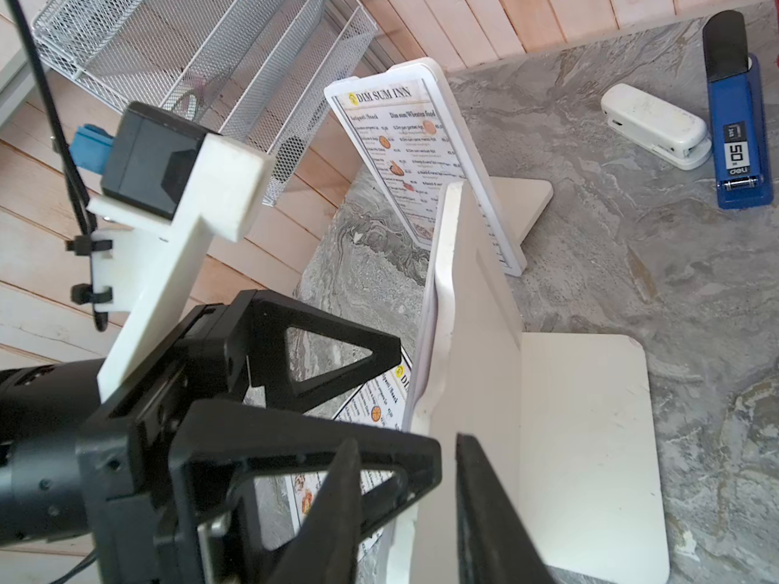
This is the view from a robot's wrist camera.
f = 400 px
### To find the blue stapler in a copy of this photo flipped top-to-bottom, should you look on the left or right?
Right.

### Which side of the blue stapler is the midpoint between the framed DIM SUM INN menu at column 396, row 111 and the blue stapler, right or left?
Left.

